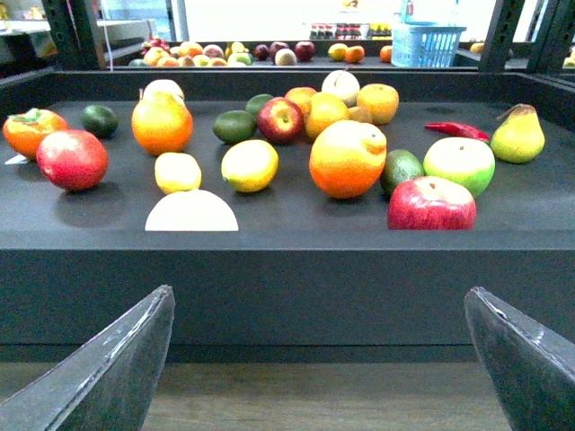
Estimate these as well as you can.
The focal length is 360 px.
The 3D distance between point (124, 324) and point (561, 189) comes to 23.2 in.
Point (561, 362) sits 2.7 in from the camera.
The estimated distance from point (502, 329) to point (561, 362) is 0.6 in.
Measured from the camera, the farther of point (150, 319) and point (488, 143) is point (488, 143).
Of point (92, 165) and point (124, 324), the camera is farther from point (92, 165).
Point (502, 329) is at a depth of 3.3 in.
From the viewpoint of this photo, point (561, 189) is 19.4 in away.
